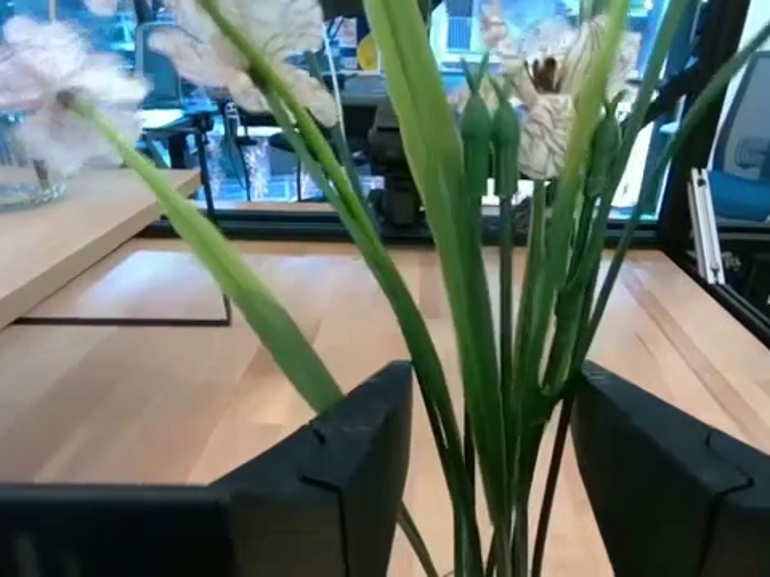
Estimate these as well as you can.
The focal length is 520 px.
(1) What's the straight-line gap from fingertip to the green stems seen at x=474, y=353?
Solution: ~1.2 centimeters.
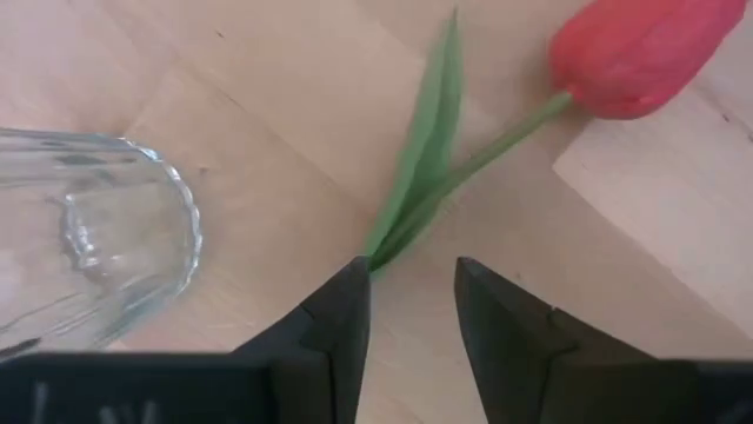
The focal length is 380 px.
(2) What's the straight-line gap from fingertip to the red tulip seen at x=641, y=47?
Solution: ~8.4 centimeters.
